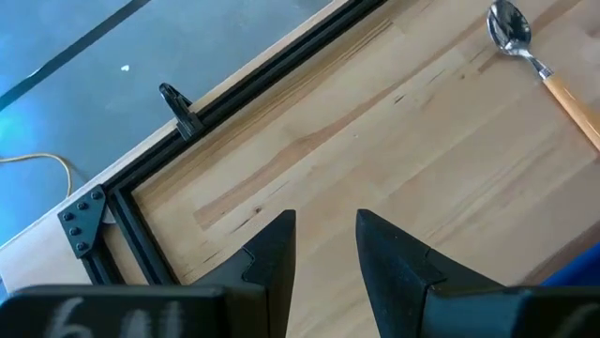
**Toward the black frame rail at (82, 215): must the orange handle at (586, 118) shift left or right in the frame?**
Left.

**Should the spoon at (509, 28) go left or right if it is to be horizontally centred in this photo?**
Left.

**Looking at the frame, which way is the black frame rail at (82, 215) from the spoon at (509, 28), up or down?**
Down.

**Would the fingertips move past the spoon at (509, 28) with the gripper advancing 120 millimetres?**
No.

